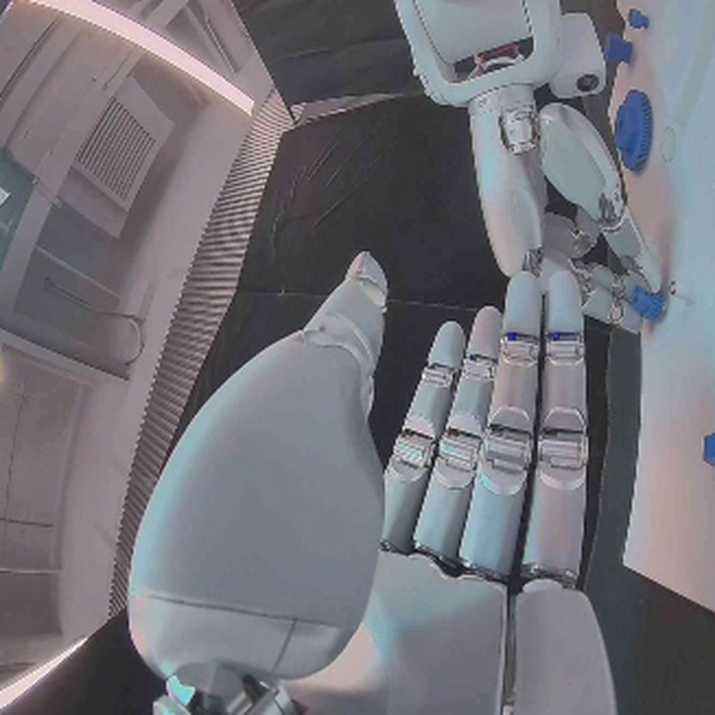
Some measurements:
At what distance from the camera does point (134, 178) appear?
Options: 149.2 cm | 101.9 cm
149.2 cm
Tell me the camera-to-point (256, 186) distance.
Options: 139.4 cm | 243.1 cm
139.4 cm
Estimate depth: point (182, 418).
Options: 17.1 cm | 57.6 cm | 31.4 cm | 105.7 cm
105.7 cm
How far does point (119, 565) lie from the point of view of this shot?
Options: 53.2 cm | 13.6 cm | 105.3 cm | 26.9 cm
105.3 cm
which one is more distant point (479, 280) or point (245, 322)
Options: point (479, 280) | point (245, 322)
point (245, 322)
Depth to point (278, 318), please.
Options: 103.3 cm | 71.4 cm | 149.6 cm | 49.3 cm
103.3 cm
